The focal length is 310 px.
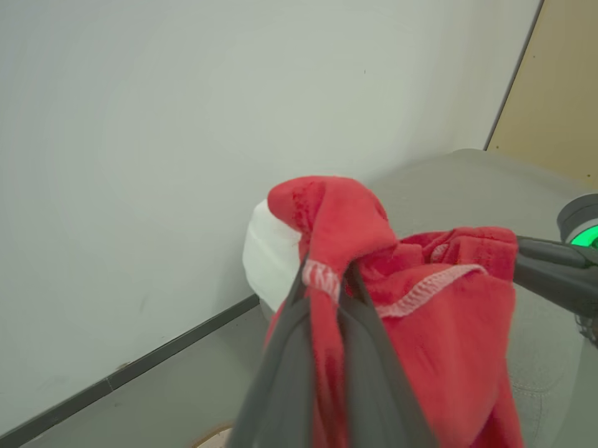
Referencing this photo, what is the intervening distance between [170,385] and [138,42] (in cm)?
63.5

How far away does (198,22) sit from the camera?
442 mm

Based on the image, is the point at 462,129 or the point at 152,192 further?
the point at 462,129

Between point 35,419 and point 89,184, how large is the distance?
1.490ft

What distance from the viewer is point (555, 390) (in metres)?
0.379

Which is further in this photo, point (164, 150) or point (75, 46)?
point (164, 150)

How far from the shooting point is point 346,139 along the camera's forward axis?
82.2cm

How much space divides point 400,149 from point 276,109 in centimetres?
61.5

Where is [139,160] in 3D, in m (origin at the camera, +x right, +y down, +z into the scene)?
(-0.242, -0.098, 0.488)

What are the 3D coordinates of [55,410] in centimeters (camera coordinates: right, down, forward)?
(-44.6, 34.3, 59.0)

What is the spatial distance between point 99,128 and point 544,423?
28.32 inches

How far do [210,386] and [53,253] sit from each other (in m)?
0.403

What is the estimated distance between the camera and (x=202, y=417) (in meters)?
0.620

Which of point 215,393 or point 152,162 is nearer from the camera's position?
point 152,162

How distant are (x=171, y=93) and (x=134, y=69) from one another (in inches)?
2.27

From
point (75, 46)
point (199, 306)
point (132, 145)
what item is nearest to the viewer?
point (75, 46)

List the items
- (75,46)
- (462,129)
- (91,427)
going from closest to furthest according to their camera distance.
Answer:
(75,46)
(91,427)
(462,129)

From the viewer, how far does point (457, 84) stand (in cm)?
115.4

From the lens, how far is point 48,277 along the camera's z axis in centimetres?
48.0

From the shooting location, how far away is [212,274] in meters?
0.725

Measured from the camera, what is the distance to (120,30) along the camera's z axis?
15.28 inches

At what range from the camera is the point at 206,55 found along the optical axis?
0.474 metres

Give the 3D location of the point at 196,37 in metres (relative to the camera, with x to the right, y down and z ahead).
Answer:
(-0.150, -0.274, 0.451)
